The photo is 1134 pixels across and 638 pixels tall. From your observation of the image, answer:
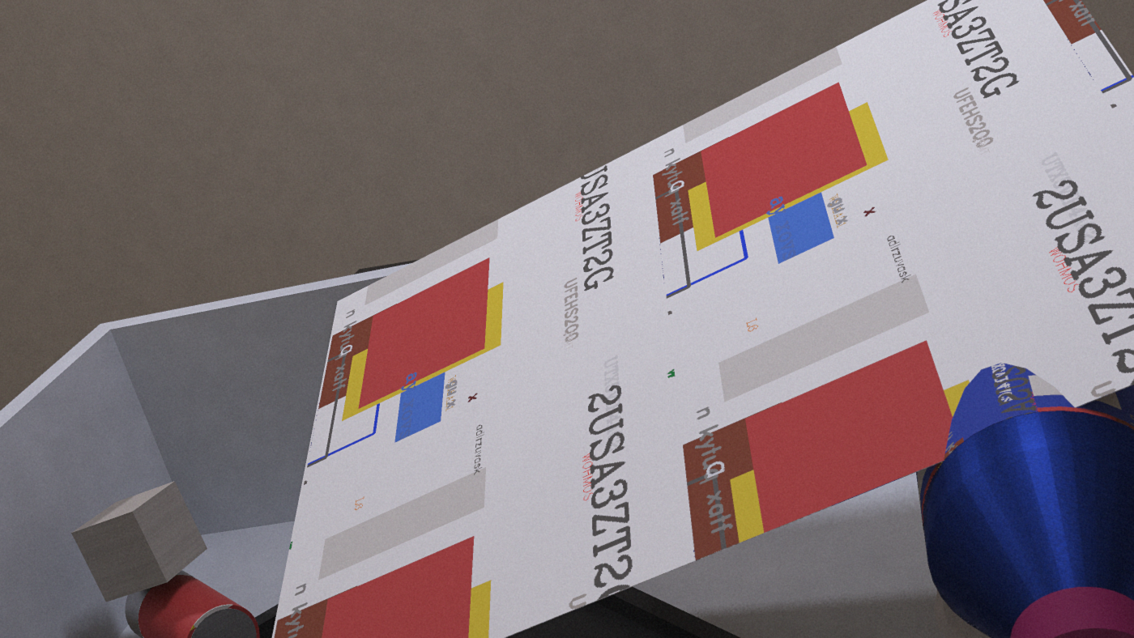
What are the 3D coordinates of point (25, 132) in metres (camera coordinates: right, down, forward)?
(-1.291, -0.445, 3.375)

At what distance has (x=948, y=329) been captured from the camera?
1.230ft

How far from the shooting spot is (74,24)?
322.0cm

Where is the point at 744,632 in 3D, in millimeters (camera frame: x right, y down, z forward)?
(66, 116, 523)

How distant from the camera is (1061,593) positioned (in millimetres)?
302

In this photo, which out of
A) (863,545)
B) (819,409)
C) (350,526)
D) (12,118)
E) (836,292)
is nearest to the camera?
(819,409)

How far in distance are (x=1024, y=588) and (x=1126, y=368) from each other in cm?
6.1

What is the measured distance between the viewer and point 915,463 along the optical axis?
0.348m

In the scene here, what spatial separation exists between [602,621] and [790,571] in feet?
0.249

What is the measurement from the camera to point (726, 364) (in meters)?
0.414

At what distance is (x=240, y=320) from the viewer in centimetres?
66.6

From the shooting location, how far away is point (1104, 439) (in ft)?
1.061

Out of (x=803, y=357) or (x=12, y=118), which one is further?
(x=12, y=118)

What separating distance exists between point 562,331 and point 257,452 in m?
0.275

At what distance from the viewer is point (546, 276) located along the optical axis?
1.647 ft

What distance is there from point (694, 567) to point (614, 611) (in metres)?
0.041

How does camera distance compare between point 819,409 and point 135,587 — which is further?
point 135,587
